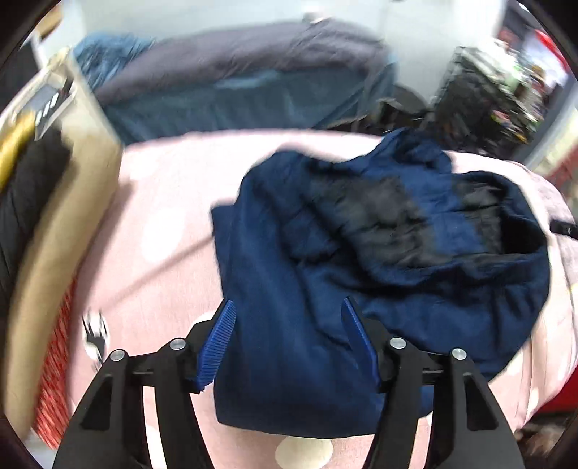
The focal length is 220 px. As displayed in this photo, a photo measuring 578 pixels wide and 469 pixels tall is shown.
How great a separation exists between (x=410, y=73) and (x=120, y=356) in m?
1.713

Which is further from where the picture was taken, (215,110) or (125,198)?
(215,110)

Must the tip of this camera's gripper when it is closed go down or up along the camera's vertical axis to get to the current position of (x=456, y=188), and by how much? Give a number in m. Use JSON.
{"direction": "up", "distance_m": 0.114}

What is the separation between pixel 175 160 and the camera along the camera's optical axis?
35.8cm

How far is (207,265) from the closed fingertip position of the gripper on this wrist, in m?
0.171

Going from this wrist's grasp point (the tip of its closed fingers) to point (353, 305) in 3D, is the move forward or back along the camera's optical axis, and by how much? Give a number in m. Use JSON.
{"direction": "back", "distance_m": 0.033}

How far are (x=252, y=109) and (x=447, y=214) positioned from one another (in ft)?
2.870

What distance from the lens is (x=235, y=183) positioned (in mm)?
325

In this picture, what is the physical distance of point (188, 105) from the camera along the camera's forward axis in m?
0.812

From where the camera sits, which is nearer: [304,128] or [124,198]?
[124,198]

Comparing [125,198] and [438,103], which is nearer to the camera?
[125,198]

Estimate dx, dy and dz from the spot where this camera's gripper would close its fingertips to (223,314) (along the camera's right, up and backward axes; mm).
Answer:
(-30, 3, 35)

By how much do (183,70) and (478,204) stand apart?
3.480 feet

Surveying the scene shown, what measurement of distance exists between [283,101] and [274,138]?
1.726 feet

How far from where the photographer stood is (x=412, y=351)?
63mm

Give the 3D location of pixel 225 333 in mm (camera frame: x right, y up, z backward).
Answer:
(-29, -41, -94)

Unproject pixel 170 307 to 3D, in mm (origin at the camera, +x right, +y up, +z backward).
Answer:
(-153, -82, -249)

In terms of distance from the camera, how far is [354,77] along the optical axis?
602mm

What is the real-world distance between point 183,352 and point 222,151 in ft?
1.219

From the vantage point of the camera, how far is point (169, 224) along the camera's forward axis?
0.293 m

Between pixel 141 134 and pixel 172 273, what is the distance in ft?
4.039

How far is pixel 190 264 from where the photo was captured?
10.55 inches

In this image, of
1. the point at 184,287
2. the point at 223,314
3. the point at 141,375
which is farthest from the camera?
the point at 184,287

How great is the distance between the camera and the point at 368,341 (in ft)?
0.241

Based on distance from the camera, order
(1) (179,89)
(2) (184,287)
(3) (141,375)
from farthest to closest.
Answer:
1. (1) (179,89)
2. (2) (184,287)
3. (3) (141,375)

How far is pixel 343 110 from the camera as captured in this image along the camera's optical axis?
0.782 meters

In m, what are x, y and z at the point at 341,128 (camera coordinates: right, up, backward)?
(0.237, 0.529, -0.896)
